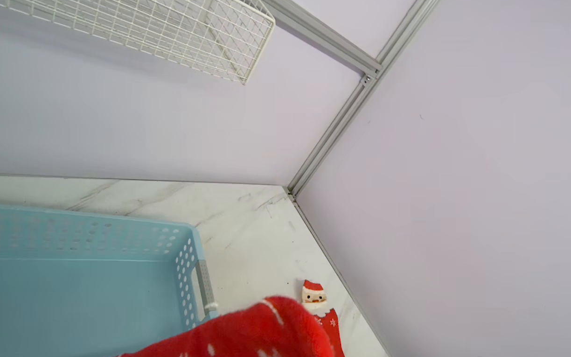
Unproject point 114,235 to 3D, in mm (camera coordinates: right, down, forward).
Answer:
(-236, 78, 478)

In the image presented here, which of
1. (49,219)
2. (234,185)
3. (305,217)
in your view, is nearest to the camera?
(49,219)

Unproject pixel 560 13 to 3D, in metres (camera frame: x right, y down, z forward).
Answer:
(0.483, -0.272, 0.515)

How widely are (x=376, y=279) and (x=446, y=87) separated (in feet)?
1.470

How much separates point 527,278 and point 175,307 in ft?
2.028

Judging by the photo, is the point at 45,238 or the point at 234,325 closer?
the point at 234,325

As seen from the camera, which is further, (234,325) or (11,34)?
(11,34)

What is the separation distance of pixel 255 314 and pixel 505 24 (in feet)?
2.347

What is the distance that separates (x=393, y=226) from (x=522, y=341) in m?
0.333

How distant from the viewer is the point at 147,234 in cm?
50.2

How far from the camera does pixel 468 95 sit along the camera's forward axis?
0.619m

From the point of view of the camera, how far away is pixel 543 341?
19.15 inches

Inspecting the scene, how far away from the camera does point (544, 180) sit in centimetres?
50.9

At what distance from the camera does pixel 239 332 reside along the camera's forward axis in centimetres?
11.7

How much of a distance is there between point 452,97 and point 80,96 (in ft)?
2.187

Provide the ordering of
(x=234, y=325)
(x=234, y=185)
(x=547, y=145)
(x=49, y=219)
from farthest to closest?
(x=234, y=185) → (x=547, y=145) → (x=49, y=219) → (x=234, y=325)

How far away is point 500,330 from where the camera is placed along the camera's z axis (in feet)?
1.761

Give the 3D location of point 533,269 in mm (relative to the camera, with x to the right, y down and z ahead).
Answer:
(458, 157, 507)

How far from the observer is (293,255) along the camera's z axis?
0.733 m

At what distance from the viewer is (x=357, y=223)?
798 mm

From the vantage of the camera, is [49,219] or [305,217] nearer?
[49,219]

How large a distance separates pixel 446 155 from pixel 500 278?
0.257 meters

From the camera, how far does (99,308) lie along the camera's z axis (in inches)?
17.70
